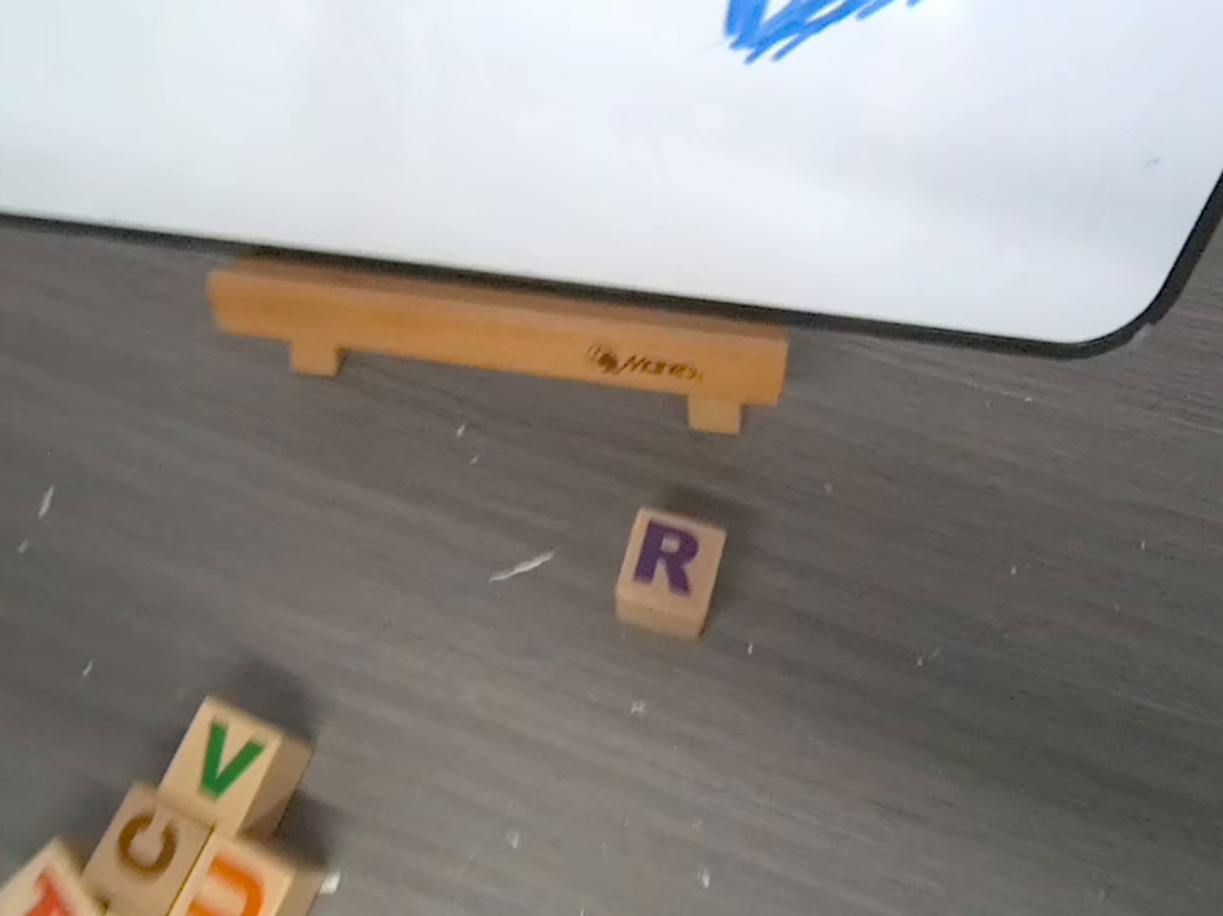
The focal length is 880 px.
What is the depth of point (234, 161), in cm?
29.0
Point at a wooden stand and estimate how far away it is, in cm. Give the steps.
Pixel: (710, 360)
Edge pixels: (210, 302), (782, 384)
Size in the image = √((782 − 210)² + (384 − 302)²) = 578 px
Actual size ≈ 19.5 cm
Depth = focal length × actual size / size in the image = 880 × 19.5 / 578 = 29.7 cm
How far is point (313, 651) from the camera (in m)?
0.31
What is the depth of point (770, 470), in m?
0.32
